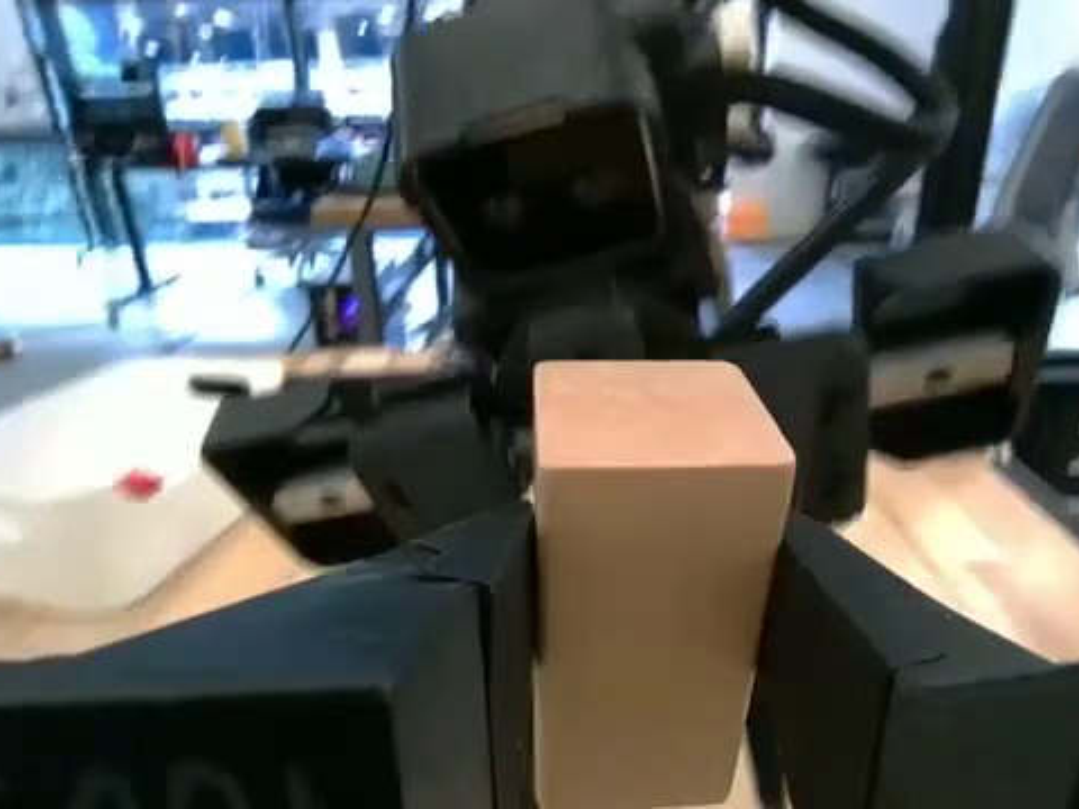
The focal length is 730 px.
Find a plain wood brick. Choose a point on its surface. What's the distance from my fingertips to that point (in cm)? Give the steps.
Where the fingertips would meet: pixel (637, 539), depth ≈ 11.0 cm
Plain wood brick: pixel (657, 560), depth ≈ 8.7 cm
Forward = object depth − fingertip depth = 8.7 − 11.0 = -2.3 cm
Right of the fingertips ≈ 0.0 cm
Down from the fingertips ≈ -0.1 cm
Total distance = √(forward² + right² + down²) = √((-2.3)² + 0.0² + (-0.1)²) = 2.3 cm
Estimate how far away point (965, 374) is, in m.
0.16
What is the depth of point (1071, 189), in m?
2.19
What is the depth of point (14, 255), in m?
4.13
